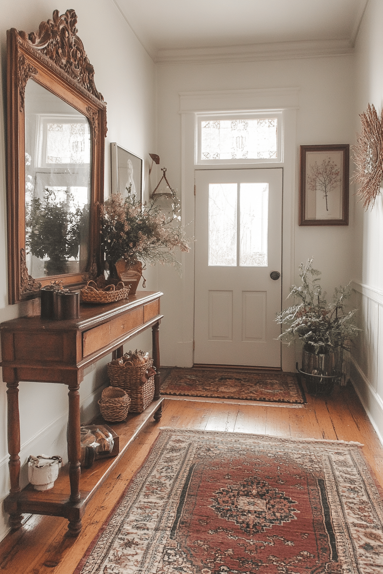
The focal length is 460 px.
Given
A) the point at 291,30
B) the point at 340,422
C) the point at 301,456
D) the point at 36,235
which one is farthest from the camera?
the point at 291,30

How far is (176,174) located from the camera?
4.52 meters

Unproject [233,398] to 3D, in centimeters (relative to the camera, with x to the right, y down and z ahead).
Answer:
(34, 91, 372)

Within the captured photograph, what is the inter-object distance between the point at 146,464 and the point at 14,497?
32.4 inches

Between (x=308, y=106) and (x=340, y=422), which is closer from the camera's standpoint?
(x=340, y=422)

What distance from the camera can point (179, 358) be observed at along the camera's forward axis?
463 cm

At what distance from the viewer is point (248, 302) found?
448 centimetres

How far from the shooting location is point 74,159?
8.35ft

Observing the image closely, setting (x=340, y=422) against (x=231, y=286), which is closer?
(x=340, y=422)

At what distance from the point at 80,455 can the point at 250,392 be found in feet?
6.95

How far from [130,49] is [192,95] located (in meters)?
0.87

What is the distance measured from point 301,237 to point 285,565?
122 inches

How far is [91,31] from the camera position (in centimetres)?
288

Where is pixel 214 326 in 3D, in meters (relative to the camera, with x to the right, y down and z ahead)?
(0.23, 0.40, 4.58)

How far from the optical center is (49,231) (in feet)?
7.41

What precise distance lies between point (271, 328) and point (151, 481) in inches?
93.6

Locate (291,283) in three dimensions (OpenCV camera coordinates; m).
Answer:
(0.96, -0.03, 4.39)

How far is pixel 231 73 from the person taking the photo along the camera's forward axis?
4.37 metres

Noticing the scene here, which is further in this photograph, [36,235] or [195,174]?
[195,174]

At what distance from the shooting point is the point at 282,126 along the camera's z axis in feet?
14.2

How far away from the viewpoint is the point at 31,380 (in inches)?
74.1

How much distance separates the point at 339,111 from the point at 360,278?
5.17ft

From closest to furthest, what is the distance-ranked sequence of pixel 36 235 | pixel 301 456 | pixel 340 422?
pixel 36 235 → pixel 301 456 → pixel 340 422
